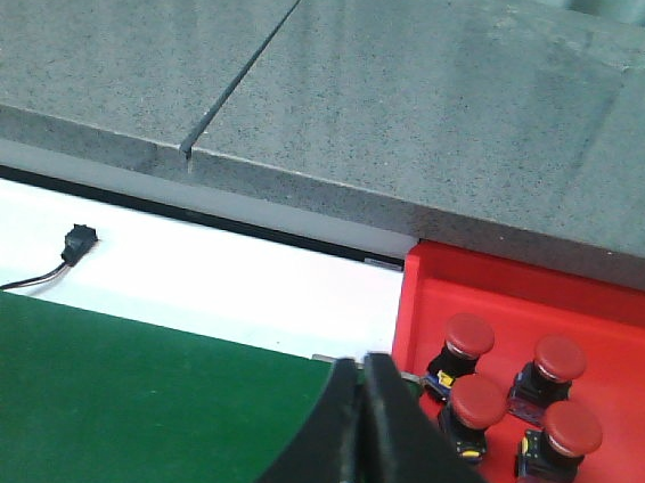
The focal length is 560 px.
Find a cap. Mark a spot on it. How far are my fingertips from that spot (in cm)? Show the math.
Where the fingertips would meet: pixel (375, 400), depth ≈ 11.7 cm
Cap: pixel (573, 430), depth ≈ 37.0 cm
Forward = object depth − fingertip depth = 37.0 − 11.7 = 25.3 cm
Right of the fingertips ≈ 13.6 cm
Down from the fingertips ≈ 8.8 cm
Distance = √(forward² + right² + down²) = √(25.3² + 13.6² + 8.8²) = 30.0 cm
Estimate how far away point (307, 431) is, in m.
0.09
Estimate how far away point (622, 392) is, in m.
0.50
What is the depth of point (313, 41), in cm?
70.1
